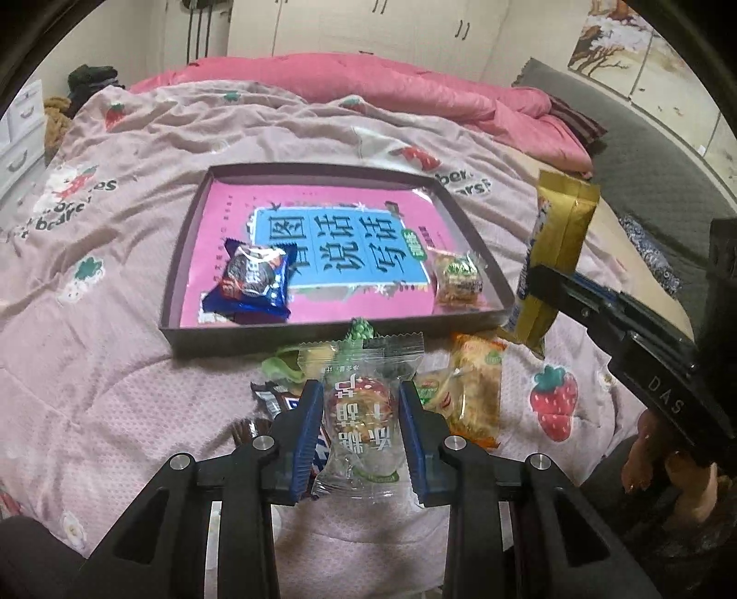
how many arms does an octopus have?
eight
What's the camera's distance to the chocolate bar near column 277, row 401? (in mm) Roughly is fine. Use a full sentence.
The z-distance from the camera to the chocolate bar near column 277, row 401 is 171 mm.
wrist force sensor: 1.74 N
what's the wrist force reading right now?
1.74 N
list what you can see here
A bed, a shallow tray, several wrapped snacks, a folded blanket, cupboards and gripper jaws.
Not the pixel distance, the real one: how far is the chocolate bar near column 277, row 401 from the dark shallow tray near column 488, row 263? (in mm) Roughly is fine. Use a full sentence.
The dark shallow tray near column 488, row 263 lies at a distance from the chocolate bar near column 277, row 401 of about 248 mm.
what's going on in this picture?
A gripper is positioned over a bed where wrapped snacks lie in and around a shallow tray.
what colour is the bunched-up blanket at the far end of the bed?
pink
